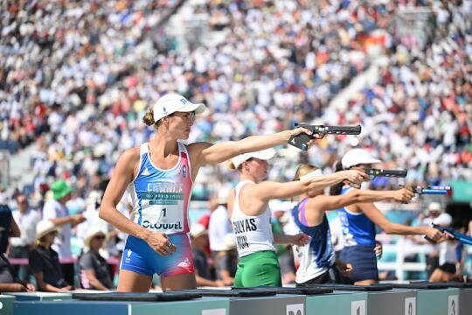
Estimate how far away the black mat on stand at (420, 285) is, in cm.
1302.0
